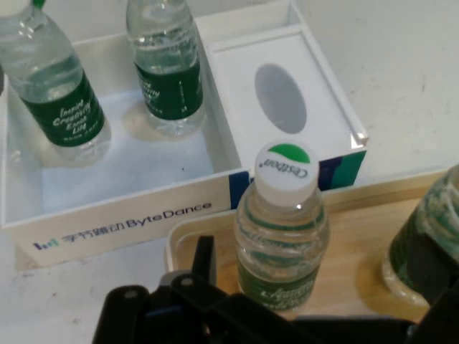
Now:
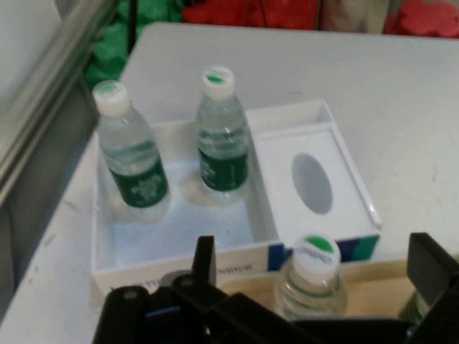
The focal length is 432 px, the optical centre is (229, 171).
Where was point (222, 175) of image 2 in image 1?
[169, 97]
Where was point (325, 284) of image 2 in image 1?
[299, 207]
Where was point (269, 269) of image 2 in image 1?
[232, 206]
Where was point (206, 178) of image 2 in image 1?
[150, 105]
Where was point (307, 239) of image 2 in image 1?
[273, 149]
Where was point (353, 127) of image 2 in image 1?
[326, 38]
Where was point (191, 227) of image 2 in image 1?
[139, 166]
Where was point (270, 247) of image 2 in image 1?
[230, 177]
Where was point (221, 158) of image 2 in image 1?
[164, 74]
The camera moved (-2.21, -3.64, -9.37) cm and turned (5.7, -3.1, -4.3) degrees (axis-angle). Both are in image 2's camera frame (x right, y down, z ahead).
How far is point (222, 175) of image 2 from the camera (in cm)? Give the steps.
In image 1: (169, 97)
Lens distortion: small
Without the rotation = (169, 97) rotated by (-5.7, 3.1, 4.3) degrees = (197, 138)
Parallax in y = 138 - 175 = -37 px
Pixels from centre = 138 - 171 = -33 px
Depth = (focal length * move down - pixels from centre * move ahead) / parallax = (432 * (-3.64) - (-33) * (-9.37)) / (-37) = (-1572.48 - 309.21) / (-37) = -1881.69 / (-37) = 50.9 cm
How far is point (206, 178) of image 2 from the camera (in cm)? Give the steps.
In image 1: (150, 105)
Lens distortion: small
Without the rotation = (150, 105) rotated by (-5.7, 3.1, 4.3) degrees = (178, 144)
Parallax in y = 144 - 178 = -34 px
Pixels from centre = 144 - 171 = -27 px
Depth = (focal length * move down - pixels from centre * move ahead) / parallax = (432 * (-3.64) - (-27) * (-9.37)) / (-34) = (-1572.48 - 252.99) / (-34) = -1825.47 / (-34) = 53.7 cm
